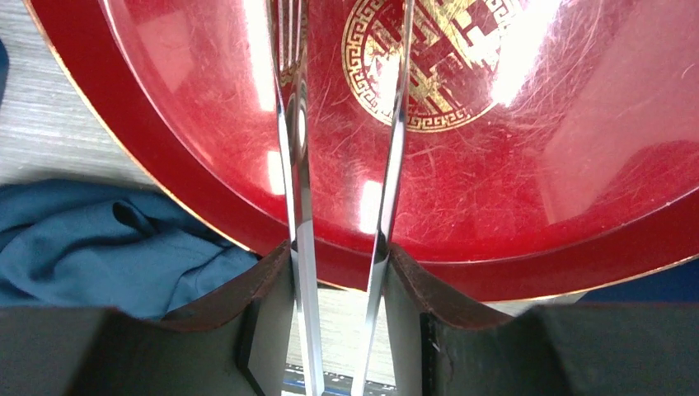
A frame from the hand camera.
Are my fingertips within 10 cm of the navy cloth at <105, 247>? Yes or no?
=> No.
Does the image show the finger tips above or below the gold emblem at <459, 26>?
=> Below.
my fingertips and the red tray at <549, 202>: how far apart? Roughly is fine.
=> 12 cm.
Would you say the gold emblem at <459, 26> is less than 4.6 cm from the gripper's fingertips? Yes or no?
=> No.
